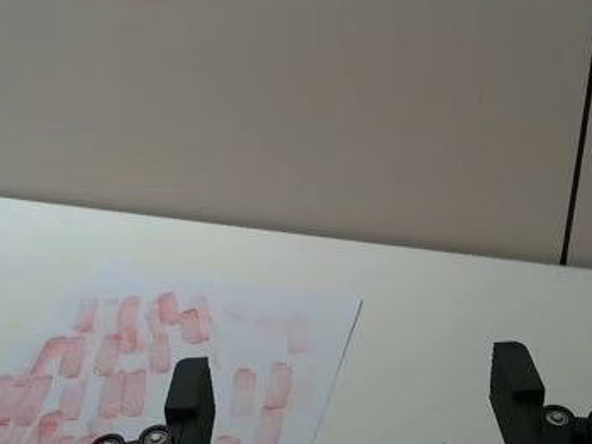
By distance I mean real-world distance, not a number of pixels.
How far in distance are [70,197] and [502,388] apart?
0.539 metres

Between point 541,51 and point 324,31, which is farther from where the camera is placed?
point 324,31

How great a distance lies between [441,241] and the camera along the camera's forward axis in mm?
535

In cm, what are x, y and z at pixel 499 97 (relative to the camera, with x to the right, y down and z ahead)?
(14.5, -8.9, 46.7)

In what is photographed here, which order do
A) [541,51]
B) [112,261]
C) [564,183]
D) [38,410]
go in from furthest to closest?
[112,261] > [564,183] > [541,51] > [38,410]

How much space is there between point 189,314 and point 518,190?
0.847 ft

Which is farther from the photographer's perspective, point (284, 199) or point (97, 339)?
point (284, 199)

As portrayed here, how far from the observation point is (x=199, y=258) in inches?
20.97

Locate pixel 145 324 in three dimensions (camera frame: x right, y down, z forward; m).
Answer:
(-0.102, 0.070, 0.464)

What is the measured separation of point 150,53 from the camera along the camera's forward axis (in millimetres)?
535

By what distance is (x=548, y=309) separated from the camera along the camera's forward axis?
0.456m

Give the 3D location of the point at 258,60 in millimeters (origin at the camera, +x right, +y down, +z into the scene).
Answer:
(-28, -124, 510)

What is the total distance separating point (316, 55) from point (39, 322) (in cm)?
27.3

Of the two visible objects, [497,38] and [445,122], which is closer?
[497,38]

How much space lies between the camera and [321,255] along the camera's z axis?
531 millimetres

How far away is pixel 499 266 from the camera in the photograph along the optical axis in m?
0.504

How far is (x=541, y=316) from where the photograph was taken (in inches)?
17.75

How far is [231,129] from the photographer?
0.545 metres

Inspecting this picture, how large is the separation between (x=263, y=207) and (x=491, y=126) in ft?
0.660

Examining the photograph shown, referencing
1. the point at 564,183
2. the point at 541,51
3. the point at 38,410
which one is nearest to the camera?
the point at 38,410

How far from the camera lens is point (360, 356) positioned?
42.8cm

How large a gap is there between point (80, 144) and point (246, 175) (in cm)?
15.6

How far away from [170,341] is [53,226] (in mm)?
203
